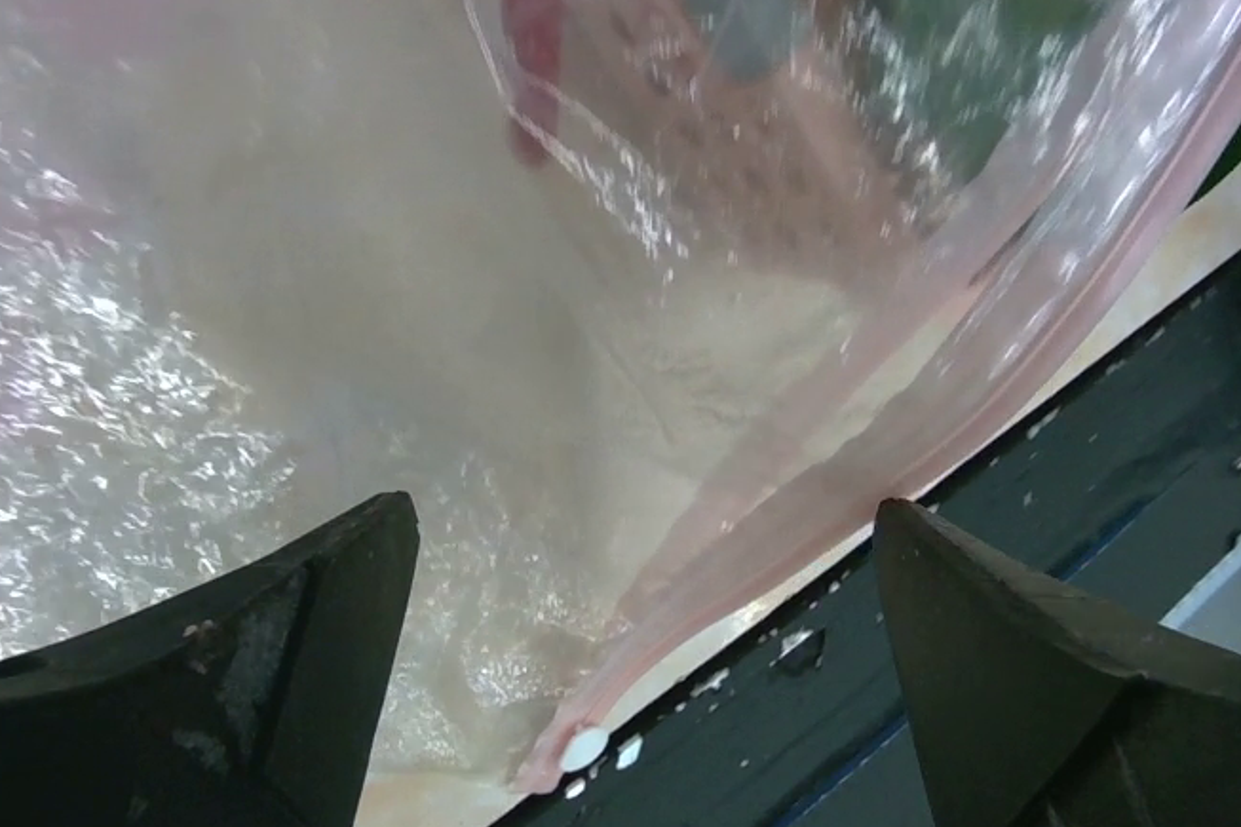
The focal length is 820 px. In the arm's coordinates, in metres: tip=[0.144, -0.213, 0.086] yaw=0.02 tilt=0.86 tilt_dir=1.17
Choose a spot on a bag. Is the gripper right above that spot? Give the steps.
Bag: pixel (230, 295)
Where the gripper would land: (517, 462)
Error right in the image ≈ -0.066 m
Error up in the image ≈ 0.041 m
Image right, in the arm's axes = (cos(yaw), sin(yaw)) = (cos(0.02), sin(0.02)) = (1.000, 0.020)
Image up, in the arm's axes = (-sin(yaw), cos(yaw)) = (-0.020, 1.000)
Move = error right × image right + error up × image up = -0.066 × (1.000, 0.020) + 0.041 × (-0.020, 1.000) = (-0.067, 0.040) m
Goal = tip + move = (0.144, -0.213) + (-0.067, 0.040) = (0.077, -0.173) m
Length of the move = √((-0.067)² + 0.040²) = 0.078 m
Lined up (within 0.02 m)? 0.078 ≥ 0.02, so no
